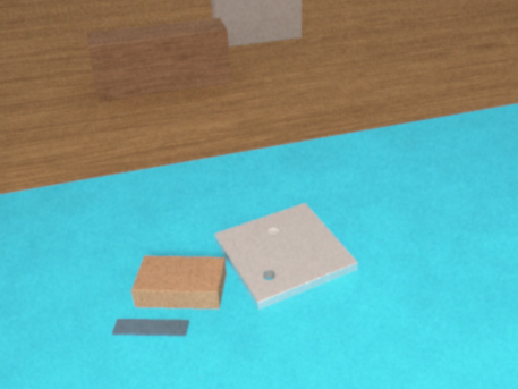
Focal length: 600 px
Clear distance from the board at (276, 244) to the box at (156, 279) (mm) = 10
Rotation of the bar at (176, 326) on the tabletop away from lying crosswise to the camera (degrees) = 5
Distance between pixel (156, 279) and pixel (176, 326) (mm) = 56
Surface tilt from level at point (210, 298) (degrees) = 90
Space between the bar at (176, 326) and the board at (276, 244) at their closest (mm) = 71
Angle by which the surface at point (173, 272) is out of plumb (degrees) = 90
